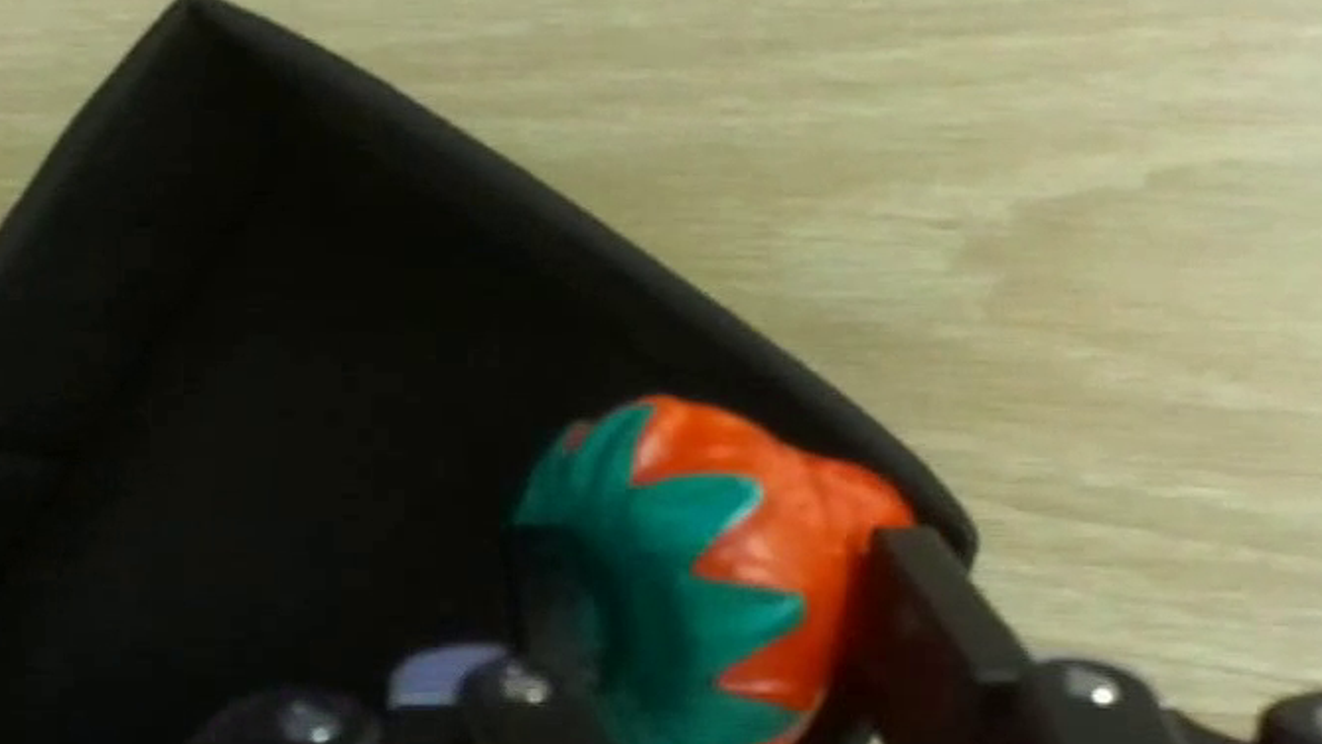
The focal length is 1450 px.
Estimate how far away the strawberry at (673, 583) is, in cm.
16.6
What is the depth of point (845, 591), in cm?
15.8
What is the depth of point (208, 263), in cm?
26.2
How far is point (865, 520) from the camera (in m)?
0.16
